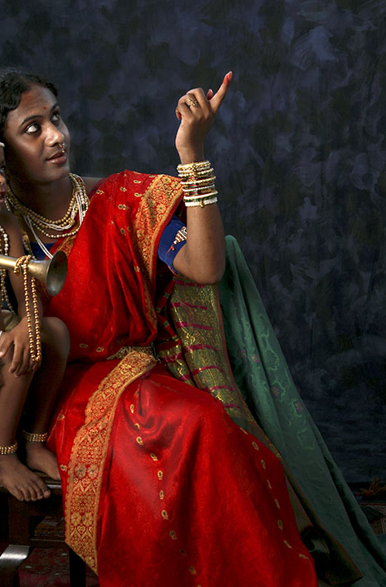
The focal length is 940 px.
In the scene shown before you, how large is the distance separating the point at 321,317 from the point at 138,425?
8.98 feet

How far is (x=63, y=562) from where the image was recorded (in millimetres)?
2824

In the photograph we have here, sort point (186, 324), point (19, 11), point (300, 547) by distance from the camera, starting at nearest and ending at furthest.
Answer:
point (300, 547) < point (186, 324) < point (19, 11)

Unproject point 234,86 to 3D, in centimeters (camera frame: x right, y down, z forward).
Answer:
(20, -99, 456)

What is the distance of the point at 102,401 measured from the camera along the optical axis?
206 cm

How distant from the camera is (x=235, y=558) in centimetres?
183

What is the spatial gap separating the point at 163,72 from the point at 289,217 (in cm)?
92

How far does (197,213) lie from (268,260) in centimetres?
249

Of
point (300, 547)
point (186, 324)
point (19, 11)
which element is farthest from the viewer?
point (19, 11)

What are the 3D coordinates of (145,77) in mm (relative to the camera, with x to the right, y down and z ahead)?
(-229, -1032, 4550)

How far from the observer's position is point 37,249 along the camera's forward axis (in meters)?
2.35

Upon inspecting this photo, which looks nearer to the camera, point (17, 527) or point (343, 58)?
point (17, 527)

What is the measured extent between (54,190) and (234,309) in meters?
0.57

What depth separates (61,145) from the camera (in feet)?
7.48

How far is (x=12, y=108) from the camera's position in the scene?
2.26 m

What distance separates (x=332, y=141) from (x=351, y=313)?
83 cm

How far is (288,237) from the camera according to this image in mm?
4599

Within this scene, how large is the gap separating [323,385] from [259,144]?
1191 millimetres

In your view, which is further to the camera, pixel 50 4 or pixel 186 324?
pixel 50 4

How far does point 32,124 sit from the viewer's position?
89.3 inches

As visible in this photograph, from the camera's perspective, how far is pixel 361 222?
15.0 ft

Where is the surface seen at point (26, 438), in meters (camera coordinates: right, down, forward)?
(-0.38, 0.33, 2.14)

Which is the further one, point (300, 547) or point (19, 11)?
point (19, 11)
